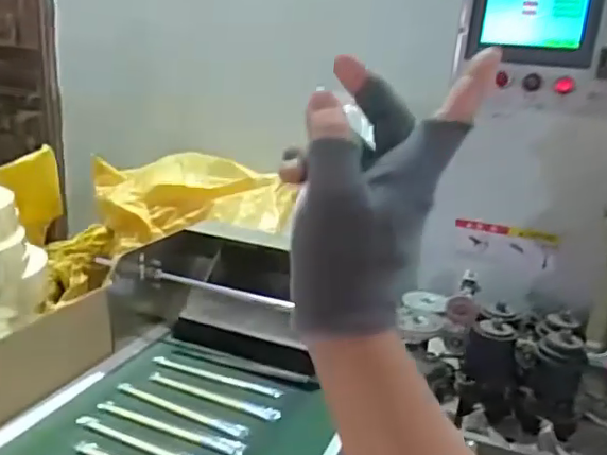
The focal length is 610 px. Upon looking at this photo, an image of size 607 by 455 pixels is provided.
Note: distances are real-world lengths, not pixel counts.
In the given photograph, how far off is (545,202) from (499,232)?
99mm

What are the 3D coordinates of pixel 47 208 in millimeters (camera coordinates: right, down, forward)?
(-847, -61, 2009)

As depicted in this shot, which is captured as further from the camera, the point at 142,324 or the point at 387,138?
the point at 142,324

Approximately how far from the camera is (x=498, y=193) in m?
1.081

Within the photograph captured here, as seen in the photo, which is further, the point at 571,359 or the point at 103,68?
the point at 103,68

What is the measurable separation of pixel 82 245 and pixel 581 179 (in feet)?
5.582

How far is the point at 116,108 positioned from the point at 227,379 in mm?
2037

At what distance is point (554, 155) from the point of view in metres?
1.018

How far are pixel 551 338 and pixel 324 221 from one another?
2.277 feet

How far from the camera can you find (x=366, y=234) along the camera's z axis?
28.2 centimetres

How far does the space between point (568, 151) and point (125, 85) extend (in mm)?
2115

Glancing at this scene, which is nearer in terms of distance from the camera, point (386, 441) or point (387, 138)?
point (386, 441)

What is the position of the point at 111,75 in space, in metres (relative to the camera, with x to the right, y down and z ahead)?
(-0.819, -0.644, 2.634)

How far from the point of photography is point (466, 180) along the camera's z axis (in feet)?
3.634

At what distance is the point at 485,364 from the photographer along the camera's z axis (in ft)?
2.920

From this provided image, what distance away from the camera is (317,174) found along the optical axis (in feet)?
0.922

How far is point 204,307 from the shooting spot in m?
1.044

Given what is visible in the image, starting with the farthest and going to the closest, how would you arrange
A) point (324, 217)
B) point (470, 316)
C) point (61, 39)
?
point (61, 39), point (470, 316), point (324, 217)

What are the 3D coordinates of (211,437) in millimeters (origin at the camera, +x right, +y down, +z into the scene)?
(-123, 282, 797)

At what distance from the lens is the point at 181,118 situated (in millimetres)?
2668

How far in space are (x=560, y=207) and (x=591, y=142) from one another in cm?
11.4

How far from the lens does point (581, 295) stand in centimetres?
109.0

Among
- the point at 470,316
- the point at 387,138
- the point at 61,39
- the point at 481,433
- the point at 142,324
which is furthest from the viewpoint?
the point at 61,39
